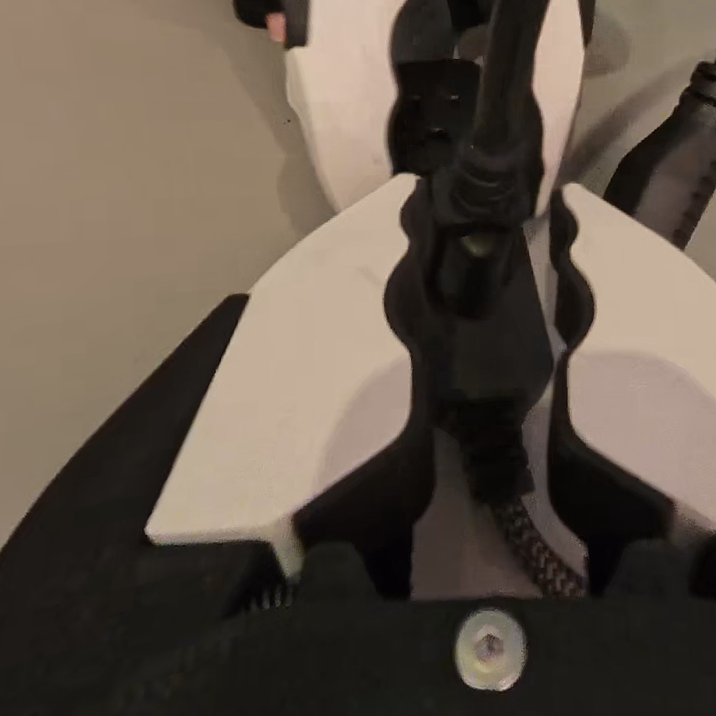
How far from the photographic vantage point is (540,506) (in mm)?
172

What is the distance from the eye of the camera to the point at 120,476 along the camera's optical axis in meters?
0.081

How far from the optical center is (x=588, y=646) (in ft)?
0.177

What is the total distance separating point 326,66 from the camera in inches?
5.84

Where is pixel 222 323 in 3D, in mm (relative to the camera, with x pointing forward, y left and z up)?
(97, 19, 6)

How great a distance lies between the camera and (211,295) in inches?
7.89

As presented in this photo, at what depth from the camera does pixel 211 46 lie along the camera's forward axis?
235 millimetres

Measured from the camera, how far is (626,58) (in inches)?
8.64

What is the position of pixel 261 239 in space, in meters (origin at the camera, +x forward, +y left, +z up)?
(0.205, 0.029, 0.040)

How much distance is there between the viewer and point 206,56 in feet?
0.764

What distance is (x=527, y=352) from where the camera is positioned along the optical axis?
15.8 cm

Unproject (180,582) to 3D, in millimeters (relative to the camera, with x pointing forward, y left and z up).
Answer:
(70, 15, -20)
